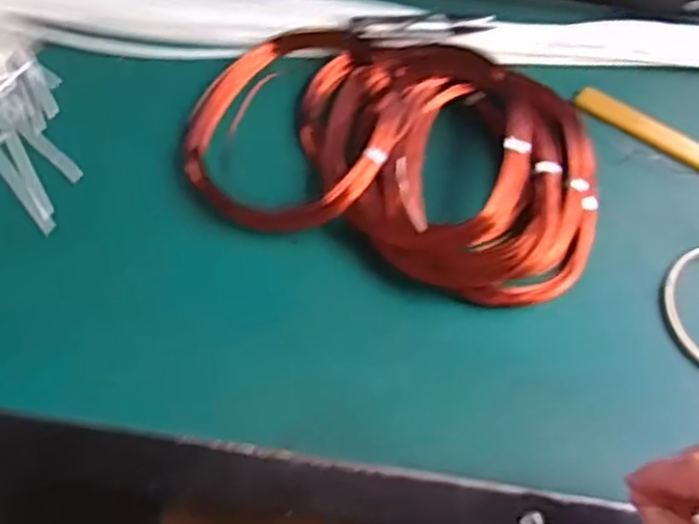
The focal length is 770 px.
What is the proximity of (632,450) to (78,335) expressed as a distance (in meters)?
0.319

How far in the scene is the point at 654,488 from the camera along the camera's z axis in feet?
1.161

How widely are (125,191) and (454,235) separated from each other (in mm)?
201

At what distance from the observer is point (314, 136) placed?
0.487 metres

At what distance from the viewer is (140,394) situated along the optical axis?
0.462 meters

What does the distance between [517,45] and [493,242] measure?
15.8 cm

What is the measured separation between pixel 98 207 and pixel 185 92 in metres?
0.095

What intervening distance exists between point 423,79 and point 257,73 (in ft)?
0.360

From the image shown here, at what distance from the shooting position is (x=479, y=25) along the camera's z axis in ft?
1.757

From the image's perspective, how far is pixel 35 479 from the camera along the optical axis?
1039 mm

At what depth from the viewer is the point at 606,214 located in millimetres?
496

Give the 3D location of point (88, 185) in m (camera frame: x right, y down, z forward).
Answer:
(-0.162, -0.049, 0.462)

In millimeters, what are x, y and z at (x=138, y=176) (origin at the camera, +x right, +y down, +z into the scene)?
(-133, -55, 468)

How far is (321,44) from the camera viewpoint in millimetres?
508

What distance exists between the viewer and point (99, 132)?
18.72 inches

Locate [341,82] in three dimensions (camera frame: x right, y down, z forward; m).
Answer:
(-0.007, -0.121, 0.497)

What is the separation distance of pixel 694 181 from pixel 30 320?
0.422m

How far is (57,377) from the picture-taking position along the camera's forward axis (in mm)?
438
